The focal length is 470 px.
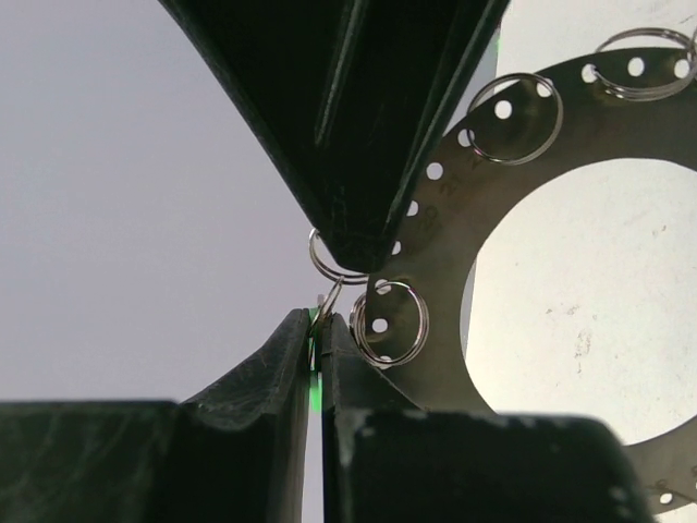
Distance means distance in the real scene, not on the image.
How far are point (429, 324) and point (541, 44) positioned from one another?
0.503m

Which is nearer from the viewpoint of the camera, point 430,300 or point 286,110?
point 286,110

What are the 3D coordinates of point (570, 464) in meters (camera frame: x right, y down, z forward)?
(0.015, 0.013, 0.031)

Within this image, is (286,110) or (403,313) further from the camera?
(403,313)

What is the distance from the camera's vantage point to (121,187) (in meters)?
0.536

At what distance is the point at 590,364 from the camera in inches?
15.70

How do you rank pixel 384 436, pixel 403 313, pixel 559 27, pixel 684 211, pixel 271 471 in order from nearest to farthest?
pixel 384 436 < pixel 271 471 < pixel 403 313 < pixel 684 211 < pixel 559 27

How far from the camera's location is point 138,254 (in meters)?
0.543

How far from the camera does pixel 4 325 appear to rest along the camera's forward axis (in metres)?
0.503

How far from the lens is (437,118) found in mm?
98

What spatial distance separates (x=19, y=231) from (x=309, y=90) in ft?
1.787

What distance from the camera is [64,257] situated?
51.9cm

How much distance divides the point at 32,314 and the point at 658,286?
602 millimetres

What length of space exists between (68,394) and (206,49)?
0.561 metres

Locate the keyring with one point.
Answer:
(560,118)

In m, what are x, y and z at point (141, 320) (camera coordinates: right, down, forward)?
(-0.245, 0.070, 0.546)

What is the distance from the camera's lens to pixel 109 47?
53.0 centimetres

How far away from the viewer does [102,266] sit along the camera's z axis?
1.743 feet

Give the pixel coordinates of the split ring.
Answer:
(390, 324)
